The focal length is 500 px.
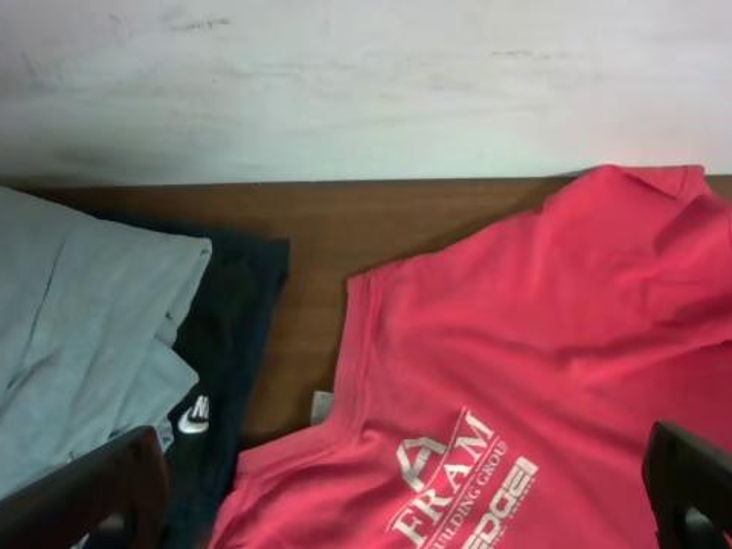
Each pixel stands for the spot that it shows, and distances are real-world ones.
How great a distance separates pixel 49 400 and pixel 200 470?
3.86 inches

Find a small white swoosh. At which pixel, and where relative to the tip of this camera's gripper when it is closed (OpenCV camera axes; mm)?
[194,420], offset (-119, 61, 238)

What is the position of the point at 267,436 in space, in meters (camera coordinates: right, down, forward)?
(-0.071, 0.119, 0.368)

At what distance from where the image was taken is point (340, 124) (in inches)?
14.20

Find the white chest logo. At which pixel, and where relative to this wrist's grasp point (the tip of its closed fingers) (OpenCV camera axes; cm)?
(456, 488), offset (5.8, 11.9, 25.2)

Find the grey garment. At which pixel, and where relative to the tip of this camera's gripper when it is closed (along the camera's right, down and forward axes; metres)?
(43, 336), offset (-0.200, 0.003, 0.217)

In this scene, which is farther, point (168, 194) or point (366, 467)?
point (168, 194)

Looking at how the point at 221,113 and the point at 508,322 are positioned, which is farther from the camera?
the point at 508,322

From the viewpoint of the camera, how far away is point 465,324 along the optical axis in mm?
387

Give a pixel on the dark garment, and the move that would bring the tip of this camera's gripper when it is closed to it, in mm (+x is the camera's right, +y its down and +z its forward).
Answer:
(238, 319), offset (-96, -2, 261)

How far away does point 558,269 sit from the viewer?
1.307ft

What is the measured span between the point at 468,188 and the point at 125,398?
0.997 ft

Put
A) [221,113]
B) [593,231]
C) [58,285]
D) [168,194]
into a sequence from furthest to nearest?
[168,194] → [593,231] → [221,113] → [58,285]

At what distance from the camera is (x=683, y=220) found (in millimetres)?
402

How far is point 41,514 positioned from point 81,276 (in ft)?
0.950

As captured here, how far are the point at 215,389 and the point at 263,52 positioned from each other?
219 millimetres

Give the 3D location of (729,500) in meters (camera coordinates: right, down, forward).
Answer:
(0.053, 0.033, 0.067)

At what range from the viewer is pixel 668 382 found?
0.365 metres

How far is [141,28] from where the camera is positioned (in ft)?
0.913

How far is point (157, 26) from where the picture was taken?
0.912 feet

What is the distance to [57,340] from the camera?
0.311 meters
